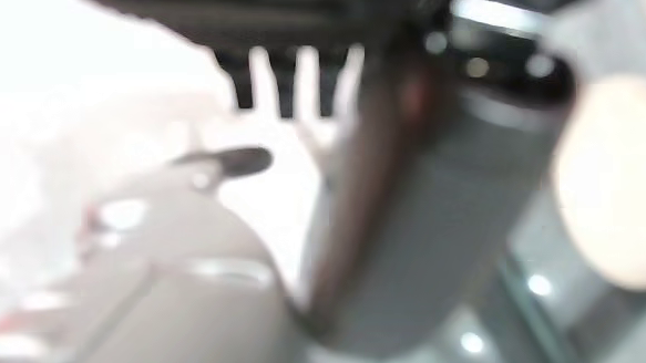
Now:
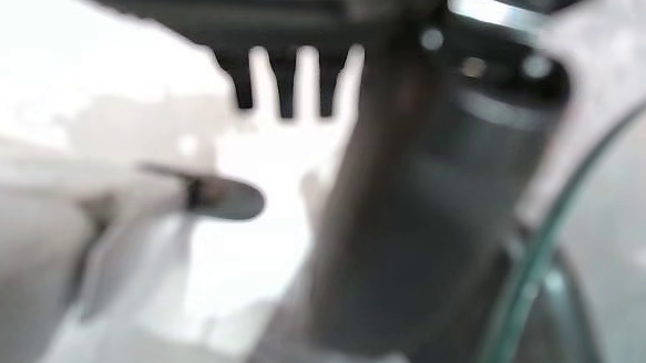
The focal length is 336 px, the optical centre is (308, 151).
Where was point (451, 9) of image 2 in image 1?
on the gripper
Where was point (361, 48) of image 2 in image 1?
on the gripper
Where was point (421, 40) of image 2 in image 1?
on the gripper
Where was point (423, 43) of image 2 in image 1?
on the gripper
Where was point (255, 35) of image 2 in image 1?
on the gripper
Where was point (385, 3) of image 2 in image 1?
on the gripper
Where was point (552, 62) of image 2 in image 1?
on the gripper
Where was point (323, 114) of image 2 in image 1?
on the gripper
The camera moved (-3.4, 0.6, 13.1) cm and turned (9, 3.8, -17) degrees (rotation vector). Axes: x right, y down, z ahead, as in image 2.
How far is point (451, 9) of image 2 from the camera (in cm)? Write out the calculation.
In image 1: it moves with the camera, so can't triangulate
Depth ~ 5.3 cm
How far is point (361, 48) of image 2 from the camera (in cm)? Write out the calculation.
In image 1: it moves with the camera, so can't triangulate
Depth ~ 6.8 cm
